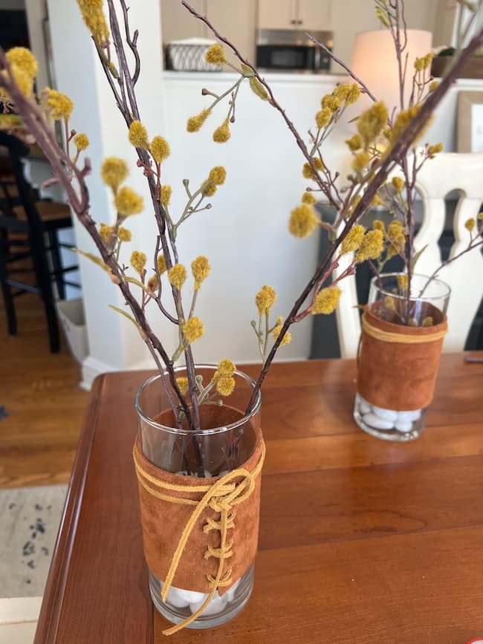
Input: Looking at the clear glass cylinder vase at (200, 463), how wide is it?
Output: 8.4 cm.
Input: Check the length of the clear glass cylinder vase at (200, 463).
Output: 21.7 cm.
